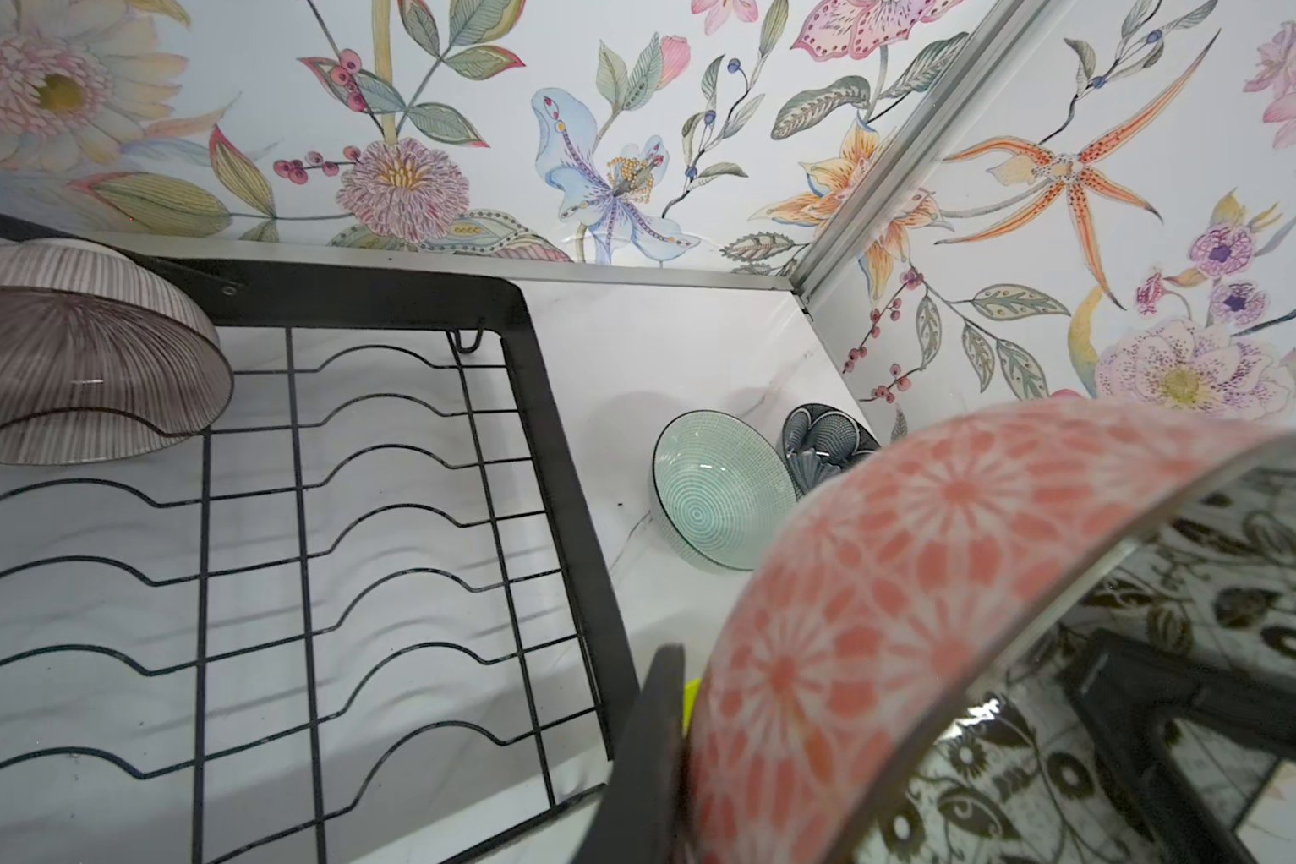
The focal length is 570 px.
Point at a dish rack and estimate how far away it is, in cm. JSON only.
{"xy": [270, 649], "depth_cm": 25.5}
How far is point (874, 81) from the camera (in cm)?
55.6
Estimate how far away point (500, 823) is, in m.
0.273
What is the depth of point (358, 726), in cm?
25.7
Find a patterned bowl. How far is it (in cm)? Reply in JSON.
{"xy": [68, 363], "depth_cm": 27.5}
